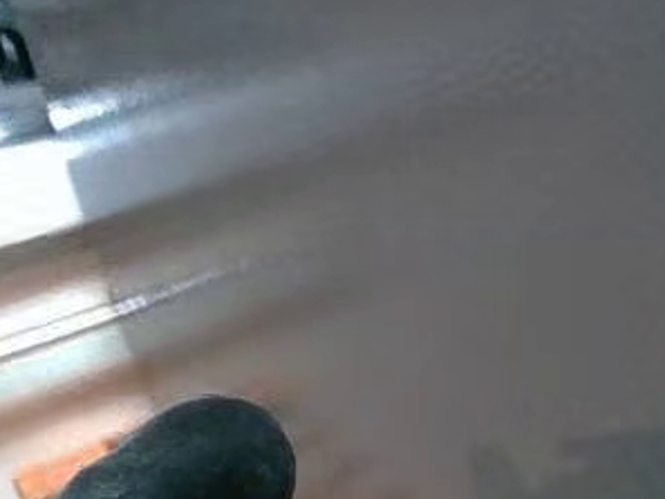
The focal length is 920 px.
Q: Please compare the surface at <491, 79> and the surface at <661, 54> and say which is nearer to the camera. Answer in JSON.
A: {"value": "surface at <661, 54>"}
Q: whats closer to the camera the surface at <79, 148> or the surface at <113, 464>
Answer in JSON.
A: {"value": "surface at <113, 464>"}
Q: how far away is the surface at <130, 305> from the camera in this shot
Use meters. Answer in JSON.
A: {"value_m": 0.468}
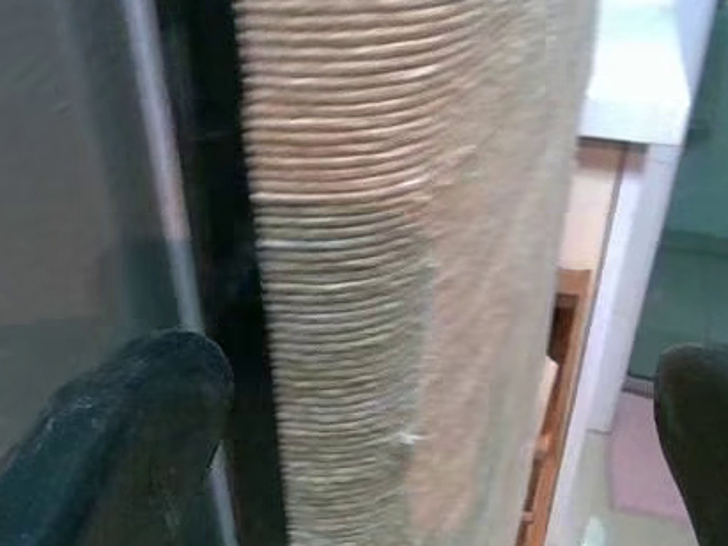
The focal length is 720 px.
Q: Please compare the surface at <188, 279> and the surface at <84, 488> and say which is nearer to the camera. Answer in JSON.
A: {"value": "surface at <84, 488>"}
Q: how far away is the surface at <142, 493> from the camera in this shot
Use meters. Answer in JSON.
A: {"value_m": 0.074}
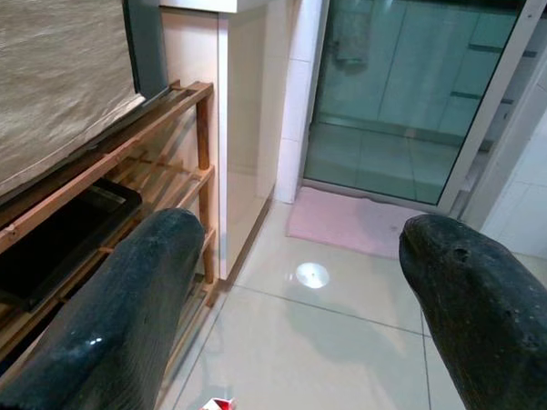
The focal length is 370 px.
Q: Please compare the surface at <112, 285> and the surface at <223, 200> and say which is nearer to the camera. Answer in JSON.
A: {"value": "surface at <112, 285>"}
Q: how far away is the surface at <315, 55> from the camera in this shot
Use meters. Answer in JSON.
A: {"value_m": 1.105}
